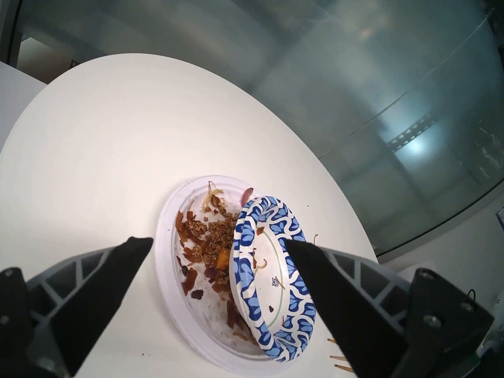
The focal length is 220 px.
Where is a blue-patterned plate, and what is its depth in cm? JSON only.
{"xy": [272, 298], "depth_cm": 28.1}
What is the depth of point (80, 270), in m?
0.075
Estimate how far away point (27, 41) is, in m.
0.828
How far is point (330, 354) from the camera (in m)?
0.297
